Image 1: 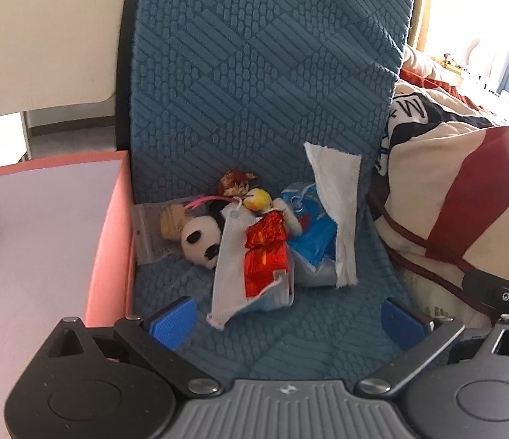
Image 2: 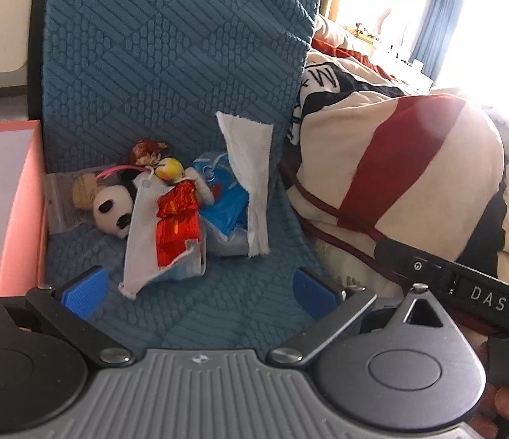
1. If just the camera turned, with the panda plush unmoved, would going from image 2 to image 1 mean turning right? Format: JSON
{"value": "no"}
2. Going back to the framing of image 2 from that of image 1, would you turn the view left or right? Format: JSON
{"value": "right"}
